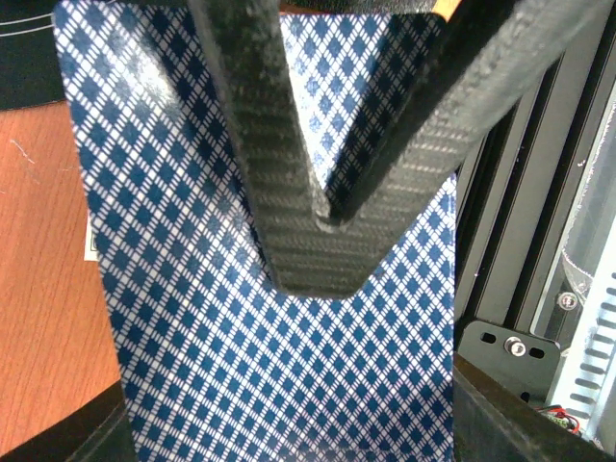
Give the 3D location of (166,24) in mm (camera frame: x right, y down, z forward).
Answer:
(-20, -30, 54)

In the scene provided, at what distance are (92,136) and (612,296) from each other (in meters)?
0.323

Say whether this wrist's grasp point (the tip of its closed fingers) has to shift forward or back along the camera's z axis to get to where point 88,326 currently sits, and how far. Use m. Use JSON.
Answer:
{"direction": "forward", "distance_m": 0.149}

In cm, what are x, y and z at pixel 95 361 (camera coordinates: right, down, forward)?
(-13.7, 8.4, 24.6)

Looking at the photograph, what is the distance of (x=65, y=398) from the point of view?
0.806ft

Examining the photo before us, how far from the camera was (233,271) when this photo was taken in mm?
65

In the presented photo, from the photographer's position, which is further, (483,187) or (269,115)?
(483,187)

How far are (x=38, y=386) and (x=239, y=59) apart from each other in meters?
0.286

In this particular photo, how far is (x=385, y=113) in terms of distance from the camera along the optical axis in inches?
2.55

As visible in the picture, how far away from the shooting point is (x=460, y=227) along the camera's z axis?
0.859 ft

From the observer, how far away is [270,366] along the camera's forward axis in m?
0.069

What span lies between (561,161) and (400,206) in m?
0.256

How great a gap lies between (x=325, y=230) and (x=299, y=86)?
2.4 centimetres

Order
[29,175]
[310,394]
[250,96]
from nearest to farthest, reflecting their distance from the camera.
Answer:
[250,96]
[310,394]
[29,175]

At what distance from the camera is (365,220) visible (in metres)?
0.061

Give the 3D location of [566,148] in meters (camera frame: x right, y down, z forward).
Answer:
(0.179, -0.058, 0.255)

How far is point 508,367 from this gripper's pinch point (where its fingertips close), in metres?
0.211

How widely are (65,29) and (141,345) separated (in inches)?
1.92

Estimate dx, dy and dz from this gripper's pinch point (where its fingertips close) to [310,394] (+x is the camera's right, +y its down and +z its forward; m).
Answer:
(0.000, -0.004, -0.024)

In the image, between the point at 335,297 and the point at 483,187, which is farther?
the point at 483,187

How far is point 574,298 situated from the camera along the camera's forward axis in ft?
0.839

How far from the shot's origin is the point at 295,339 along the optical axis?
69 millimetres

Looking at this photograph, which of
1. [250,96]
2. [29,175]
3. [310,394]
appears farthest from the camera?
[29,175]

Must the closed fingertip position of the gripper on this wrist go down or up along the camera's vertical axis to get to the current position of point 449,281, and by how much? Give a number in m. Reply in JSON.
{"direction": "up", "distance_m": 0.025}

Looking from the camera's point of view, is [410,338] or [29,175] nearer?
[410,338]

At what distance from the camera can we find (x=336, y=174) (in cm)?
6.6

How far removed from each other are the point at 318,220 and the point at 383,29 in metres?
0.033
